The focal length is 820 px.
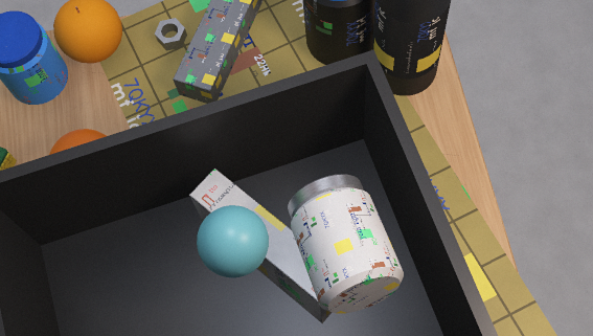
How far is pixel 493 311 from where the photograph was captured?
0.847m

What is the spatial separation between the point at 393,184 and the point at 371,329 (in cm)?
15.0

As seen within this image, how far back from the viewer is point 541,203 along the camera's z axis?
1.847 meters

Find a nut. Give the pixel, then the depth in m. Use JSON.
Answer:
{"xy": [168, 27], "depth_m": 0.994}

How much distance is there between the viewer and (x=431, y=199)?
71.8 cm

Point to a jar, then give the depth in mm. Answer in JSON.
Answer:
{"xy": [343, 244], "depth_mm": 703}

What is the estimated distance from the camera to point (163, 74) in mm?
979

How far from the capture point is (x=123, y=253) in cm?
89.1

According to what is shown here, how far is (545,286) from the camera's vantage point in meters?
1.774

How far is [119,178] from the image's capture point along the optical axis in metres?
0.819

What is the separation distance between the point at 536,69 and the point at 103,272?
139.0 centimetres

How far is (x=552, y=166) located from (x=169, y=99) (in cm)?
117.4

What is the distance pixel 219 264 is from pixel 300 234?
0.078 m

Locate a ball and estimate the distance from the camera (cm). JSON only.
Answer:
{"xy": [232, 241], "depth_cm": 72.7}

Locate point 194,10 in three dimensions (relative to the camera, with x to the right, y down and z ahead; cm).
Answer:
(-12.6, -19.3, 101.2)

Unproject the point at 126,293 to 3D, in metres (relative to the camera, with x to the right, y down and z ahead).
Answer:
(-0.182, 0.134, 0.874)

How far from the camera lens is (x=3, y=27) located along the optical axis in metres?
0.899
